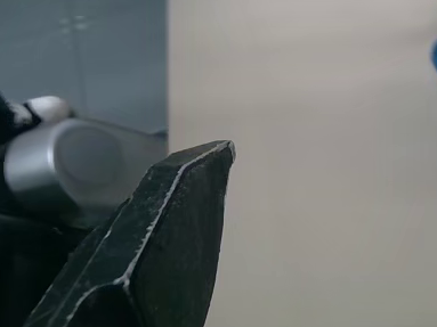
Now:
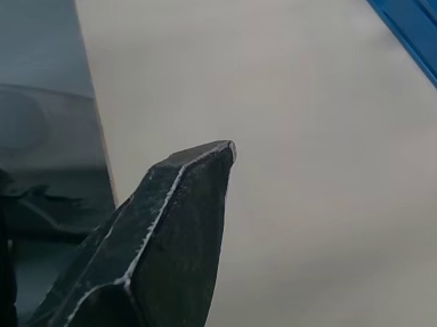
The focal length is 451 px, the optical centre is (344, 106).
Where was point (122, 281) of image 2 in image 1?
on the gripper
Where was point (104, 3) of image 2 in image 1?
[194, 61]
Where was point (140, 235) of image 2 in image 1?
on the gripper
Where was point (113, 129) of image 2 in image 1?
hidden
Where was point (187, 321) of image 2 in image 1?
on the gripper
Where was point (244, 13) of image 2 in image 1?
[324, 87]
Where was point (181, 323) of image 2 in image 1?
on the gripper
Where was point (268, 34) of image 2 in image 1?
[345, 112]
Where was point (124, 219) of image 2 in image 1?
on the gripper
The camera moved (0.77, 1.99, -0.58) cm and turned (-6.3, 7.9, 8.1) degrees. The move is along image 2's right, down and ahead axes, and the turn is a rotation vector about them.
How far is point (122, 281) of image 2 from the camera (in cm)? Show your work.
In image 1: it moves with the camera, so can't triangulate
Depth ≈ 5.5 cm
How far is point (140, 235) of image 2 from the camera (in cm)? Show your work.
In image 1: it moves with the camera, so can't triangulate
Depth ≈ 6.1 cm
